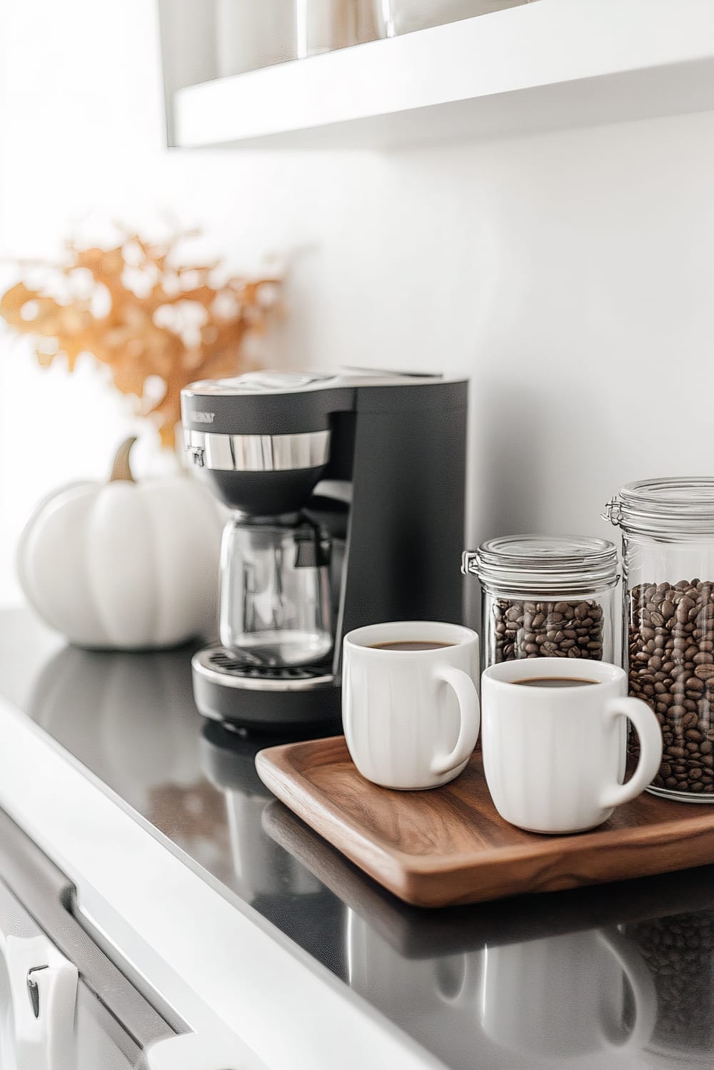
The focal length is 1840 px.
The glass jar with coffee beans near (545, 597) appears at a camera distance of 1.24 meters.
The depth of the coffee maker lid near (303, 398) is 1.36 meters.
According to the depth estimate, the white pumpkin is 1.67 meters from the camera.
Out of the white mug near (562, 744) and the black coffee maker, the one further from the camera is the black coffee maker.
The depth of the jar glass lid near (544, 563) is 1.23 meters.
